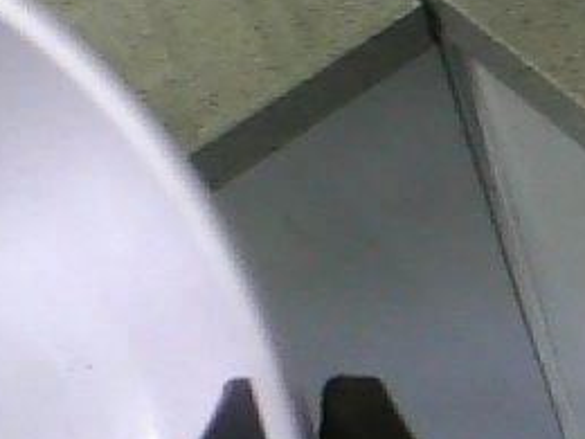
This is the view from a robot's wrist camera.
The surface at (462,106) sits 77.6 centimeters from the camera.
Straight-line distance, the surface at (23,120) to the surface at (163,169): 3.1 centimeters.
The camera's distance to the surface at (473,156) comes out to 82.3 centimeters.
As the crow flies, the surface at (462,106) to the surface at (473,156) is 5.9 centimeters.
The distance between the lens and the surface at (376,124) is 74.4 centimeters.
